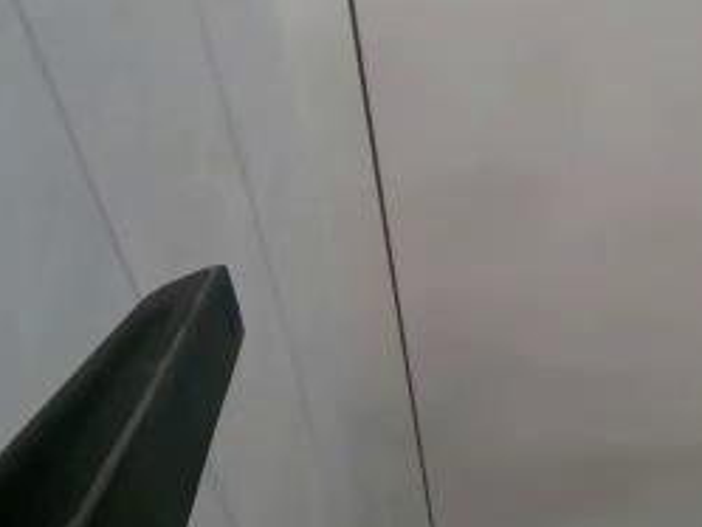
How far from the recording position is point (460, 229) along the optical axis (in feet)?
2.051

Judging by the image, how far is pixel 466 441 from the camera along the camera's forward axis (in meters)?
0.754

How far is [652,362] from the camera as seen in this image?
0.679 m

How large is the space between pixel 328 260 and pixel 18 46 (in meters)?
0.335

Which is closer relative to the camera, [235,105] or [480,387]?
[235,105]

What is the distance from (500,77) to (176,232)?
0.776 ft

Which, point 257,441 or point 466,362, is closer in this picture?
point 257,441

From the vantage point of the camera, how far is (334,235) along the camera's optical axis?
0.641 metres

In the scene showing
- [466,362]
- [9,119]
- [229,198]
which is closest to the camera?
[9,119]

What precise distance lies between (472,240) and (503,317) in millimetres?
71

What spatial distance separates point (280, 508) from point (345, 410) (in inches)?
5.82

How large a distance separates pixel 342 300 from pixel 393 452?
0.170 m

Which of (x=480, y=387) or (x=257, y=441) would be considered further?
(x=480, y=387)

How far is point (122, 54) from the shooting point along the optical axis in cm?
37.8

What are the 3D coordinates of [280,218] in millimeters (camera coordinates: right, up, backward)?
(-37, 25, -541)

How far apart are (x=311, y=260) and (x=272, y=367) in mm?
99

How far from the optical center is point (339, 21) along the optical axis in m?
0.552

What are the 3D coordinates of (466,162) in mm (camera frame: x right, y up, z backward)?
(76, 65, -593)

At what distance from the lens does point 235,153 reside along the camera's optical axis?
480mm

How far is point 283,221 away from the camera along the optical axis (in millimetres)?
547

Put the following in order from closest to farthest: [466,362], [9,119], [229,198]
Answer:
[9,119] < [229,198] < [466,362]

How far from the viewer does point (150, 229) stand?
15.46 inches

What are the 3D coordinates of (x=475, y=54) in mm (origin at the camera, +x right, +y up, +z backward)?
(75, 123, -549)
